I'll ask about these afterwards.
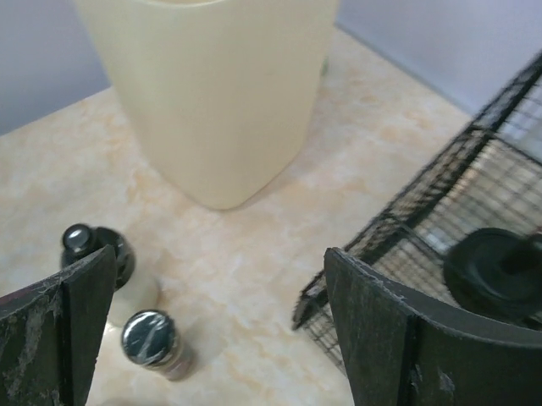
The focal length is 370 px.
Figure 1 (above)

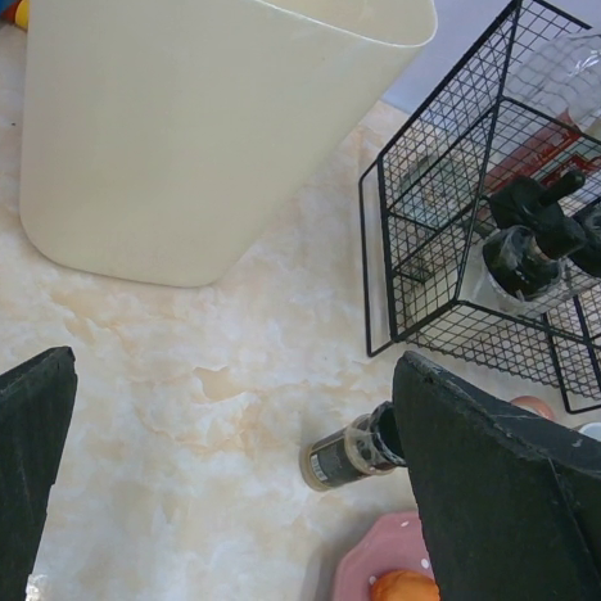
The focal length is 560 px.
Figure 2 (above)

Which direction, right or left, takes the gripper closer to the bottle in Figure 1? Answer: left
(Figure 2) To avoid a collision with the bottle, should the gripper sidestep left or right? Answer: left
